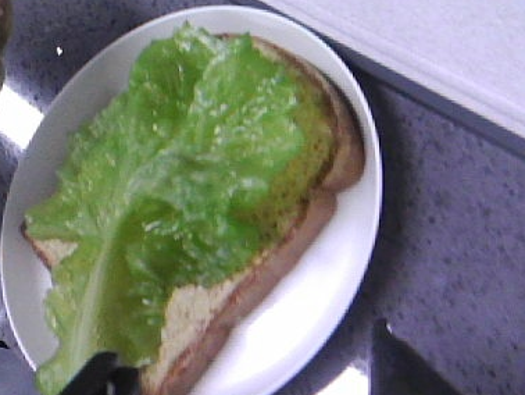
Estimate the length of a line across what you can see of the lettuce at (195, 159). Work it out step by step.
Physical span: about 14.0 cm
Endpoints: (52, 330), (278, 62)
Span in the image = sqrt((278 - 52)^2 + (330 - 62)^2) = 351 px
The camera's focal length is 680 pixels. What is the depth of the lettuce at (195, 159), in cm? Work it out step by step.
Distance from the camera = focal length * physical span / span in the image = 680 * 14.0 / 351 = 27.1 cm
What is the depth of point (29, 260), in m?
0.323
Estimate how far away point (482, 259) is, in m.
0.243
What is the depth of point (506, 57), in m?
0.252
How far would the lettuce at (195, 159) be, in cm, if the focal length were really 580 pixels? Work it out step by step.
Distance from the camera = focal length * physical span / span in the image = 580 * 14.0 / 351 = 23.1 cm
